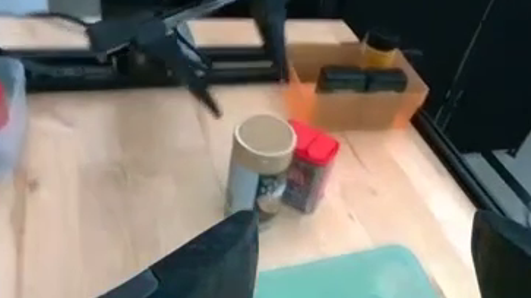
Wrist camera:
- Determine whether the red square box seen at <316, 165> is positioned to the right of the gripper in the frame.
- No.
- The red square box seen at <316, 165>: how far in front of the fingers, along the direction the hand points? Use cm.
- 34.5 cm.
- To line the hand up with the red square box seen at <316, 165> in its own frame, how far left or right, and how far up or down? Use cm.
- 1.5 cm left; 13.2 cm down.
